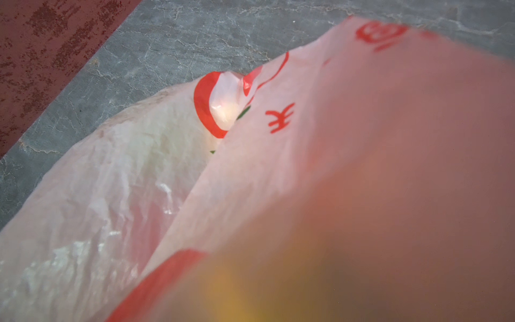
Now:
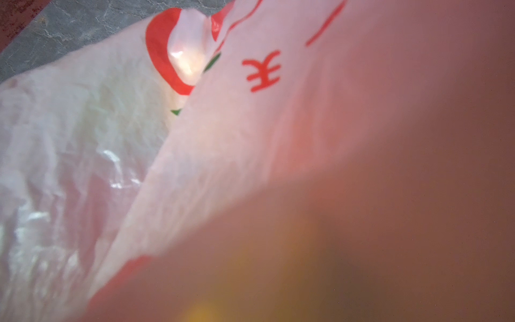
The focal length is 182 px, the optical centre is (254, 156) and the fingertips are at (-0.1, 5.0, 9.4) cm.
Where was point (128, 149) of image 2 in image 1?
[178, 182]
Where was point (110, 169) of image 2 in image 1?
[164, 198]
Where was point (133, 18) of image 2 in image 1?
[169, 58]
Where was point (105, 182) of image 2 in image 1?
[160, 209]
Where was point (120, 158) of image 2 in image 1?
[171, 190]
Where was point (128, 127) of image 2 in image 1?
[178, 165]
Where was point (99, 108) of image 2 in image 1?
[159, 151]
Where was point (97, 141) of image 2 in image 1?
[156, 177]
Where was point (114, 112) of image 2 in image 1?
[169, 154]
